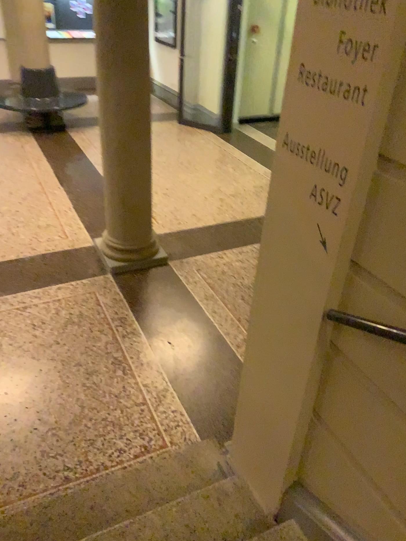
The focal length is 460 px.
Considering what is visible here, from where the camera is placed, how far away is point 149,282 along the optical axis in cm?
390

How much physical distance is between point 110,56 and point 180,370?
2203 mm

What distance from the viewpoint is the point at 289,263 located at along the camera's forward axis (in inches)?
58.2

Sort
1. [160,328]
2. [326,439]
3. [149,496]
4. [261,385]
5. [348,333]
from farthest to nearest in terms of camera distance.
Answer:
[160,328] > [149,496] > [261,385] > [326,439] > [348,333]

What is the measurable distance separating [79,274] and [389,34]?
10.8 feet

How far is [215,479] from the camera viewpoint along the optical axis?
2164mm

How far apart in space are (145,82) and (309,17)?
2379mm

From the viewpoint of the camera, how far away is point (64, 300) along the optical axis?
11.9ft

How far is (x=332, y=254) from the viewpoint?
1.28m

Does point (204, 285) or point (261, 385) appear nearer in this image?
point (261, 385)

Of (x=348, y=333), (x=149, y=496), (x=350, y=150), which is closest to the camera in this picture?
(x=350, y=150)

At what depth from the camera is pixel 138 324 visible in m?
3.43

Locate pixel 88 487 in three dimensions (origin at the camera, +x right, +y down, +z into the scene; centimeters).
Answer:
(-55, 105, 226)

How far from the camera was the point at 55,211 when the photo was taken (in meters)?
4.69

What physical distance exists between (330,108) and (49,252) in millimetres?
3518

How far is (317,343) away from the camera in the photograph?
1.46 metres

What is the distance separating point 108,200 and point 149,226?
44 cm

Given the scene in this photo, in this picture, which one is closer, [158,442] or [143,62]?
[158,442]

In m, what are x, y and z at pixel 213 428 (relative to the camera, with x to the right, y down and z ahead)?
(0.06, 0.91, 2.67)

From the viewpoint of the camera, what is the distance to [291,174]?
53.2 inches

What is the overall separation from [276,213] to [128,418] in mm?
1745

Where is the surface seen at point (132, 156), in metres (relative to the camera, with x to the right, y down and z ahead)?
(-0.56, -0.90, 3.66)

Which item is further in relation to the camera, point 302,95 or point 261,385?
point 261,385
